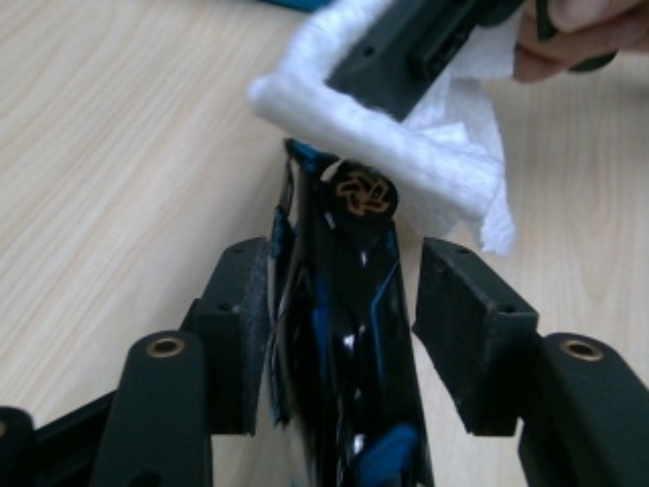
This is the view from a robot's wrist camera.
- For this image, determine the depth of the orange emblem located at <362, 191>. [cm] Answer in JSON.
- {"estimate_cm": 9.2}
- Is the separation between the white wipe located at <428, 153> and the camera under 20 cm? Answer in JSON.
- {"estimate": true}
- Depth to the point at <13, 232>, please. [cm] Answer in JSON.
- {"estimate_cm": 18.3}
